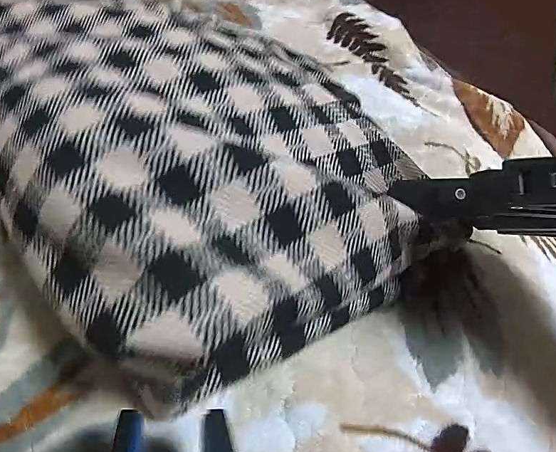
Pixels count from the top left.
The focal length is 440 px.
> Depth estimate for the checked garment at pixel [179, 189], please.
It's about 135 millimeters away.
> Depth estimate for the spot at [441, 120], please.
It's about 423 millimeters away.
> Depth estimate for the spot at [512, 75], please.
It's about 621 millimeters away.
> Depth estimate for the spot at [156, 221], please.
It's about 125 millimeters away.
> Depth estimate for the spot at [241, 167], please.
It's about 151 millimeters away.
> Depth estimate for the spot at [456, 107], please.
It's about 457 millimeters away.
